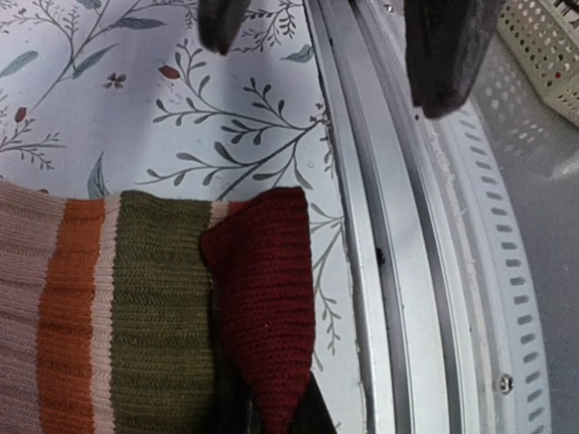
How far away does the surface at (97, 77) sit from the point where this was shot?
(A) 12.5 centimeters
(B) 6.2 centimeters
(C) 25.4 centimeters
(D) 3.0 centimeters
(A) 12.5 centimeters
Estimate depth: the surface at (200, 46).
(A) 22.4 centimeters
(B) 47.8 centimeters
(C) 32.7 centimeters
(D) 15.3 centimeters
(D) 15.3 centimeters
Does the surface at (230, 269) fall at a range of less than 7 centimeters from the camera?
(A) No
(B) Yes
(A) No
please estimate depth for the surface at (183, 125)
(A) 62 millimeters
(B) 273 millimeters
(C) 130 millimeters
(C) 130 millimeters
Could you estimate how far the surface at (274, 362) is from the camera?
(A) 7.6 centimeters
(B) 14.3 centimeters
(A) 7.6 centimeters
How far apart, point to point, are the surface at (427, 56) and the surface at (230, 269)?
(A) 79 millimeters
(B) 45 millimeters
(A) 79 millimeters
